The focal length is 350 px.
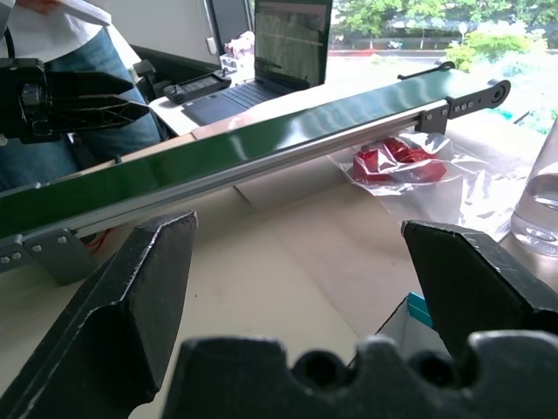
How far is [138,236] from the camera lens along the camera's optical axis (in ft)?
0.242

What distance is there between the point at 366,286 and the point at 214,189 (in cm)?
18.4

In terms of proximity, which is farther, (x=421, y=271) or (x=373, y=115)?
(x=373, y=115)

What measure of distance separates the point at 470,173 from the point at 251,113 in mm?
380

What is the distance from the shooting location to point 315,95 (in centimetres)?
66.1

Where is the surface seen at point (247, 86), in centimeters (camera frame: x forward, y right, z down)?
(97.8, -8.0, -35.0)

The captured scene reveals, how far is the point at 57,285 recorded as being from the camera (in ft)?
1.175

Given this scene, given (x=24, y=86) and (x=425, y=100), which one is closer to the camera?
(x=24, y=86)

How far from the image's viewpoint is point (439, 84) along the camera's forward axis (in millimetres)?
458

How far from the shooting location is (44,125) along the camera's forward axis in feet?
0.982

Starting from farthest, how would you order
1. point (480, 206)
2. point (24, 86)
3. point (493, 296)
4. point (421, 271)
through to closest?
point (480, 206) → point (24, 86) → point (421, 271) → point (493, 296)

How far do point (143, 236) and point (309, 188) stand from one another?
0.371 meters

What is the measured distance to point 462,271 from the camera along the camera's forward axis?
74 mm

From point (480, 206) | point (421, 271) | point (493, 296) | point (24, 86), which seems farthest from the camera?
point (480, 206)

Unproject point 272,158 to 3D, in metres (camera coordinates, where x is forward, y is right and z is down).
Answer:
(0.378, -0.003, -0.056)

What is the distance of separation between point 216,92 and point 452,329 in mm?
984

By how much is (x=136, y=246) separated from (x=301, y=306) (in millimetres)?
253

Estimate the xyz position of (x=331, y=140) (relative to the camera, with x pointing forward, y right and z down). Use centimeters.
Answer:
(39.5, 6.5, -7.9)

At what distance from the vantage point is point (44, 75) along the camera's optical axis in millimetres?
294

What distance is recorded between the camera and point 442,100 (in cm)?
42.5

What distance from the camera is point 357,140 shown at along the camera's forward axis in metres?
0.407

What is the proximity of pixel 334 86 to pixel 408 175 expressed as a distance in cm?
36.8

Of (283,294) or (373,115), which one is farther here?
(373,115)
